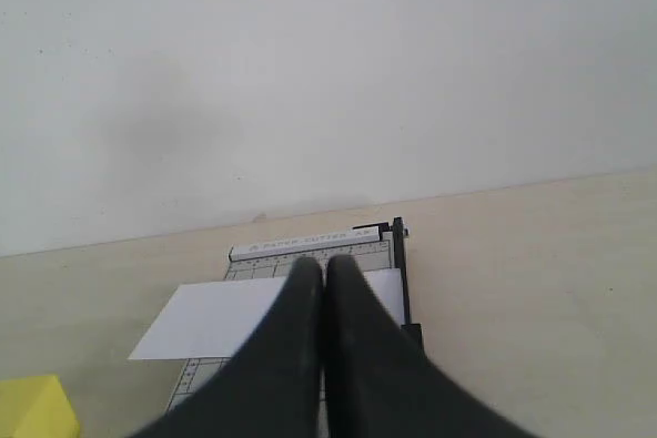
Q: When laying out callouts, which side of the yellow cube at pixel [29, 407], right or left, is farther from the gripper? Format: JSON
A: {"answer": "left"}
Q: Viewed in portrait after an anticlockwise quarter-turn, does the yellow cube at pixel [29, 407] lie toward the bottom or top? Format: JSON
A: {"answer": "bottom"}
